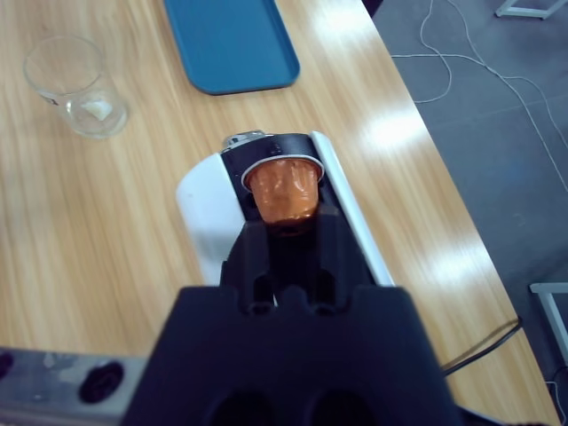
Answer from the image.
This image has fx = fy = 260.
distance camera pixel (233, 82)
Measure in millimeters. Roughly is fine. 387
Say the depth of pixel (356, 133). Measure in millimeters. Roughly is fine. 424
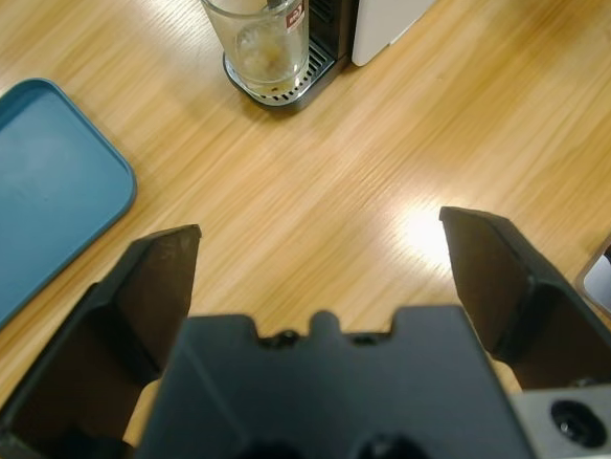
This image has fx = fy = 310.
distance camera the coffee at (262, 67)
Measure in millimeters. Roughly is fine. 241
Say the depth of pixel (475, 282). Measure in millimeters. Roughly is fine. 95
